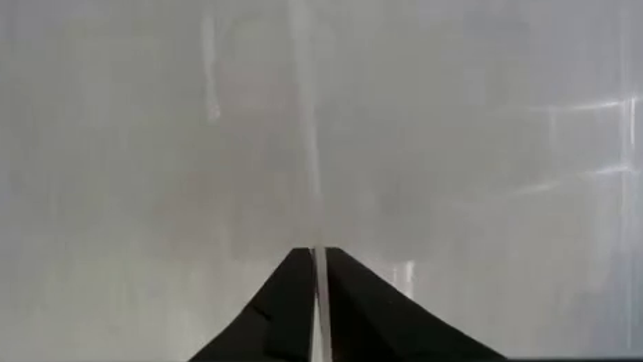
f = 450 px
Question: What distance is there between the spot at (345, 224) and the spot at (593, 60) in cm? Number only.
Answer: 10.8

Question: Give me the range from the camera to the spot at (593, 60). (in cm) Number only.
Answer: 17.2

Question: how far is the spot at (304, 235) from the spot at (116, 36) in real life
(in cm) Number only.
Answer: 9.6

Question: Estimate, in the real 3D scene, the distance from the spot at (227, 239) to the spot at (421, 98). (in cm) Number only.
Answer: 8.7

